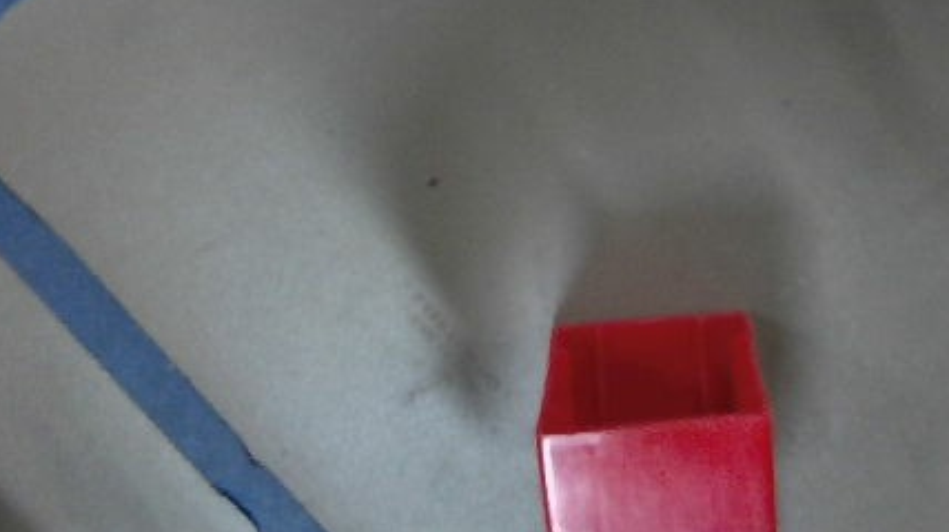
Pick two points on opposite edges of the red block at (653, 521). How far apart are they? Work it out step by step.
True span ≈ 3.0 cm
Endpoints: (549, 530), (774, 512)
Apparent span = √((774 − 549)² + (530 − 512)²) = 226 px
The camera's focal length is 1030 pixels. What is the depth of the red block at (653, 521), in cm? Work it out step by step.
Depth = focal length × true span / apparent span = 1030 × 3.0 / 226 = 13.7 cm
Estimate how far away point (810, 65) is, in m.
0.147
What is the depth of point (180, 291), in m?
0.160
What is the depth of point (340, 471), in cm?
17.1
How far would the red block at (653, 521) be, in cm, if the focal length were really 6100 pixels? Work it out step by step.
Depth = focal length × true span / apparent span = 6100 × 3.0 / 226 = 81.0 cm
